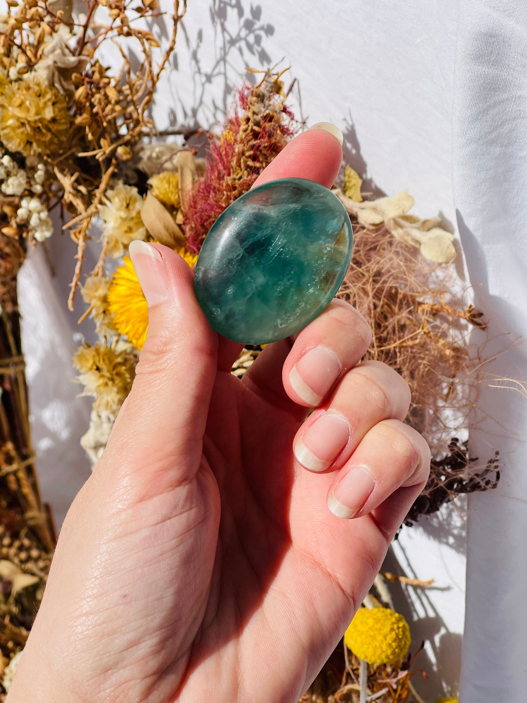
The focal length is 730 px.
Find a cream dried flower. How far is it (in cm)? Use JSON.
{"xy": [403, 224], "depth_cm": 24.3}
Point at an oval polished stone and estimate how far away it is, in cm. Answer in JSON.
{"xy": [272, 260], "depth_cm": 17.9}
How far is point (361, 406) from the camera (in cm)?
19.6
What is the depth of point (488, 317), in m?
0.241
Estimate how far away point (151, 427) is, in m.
0.185
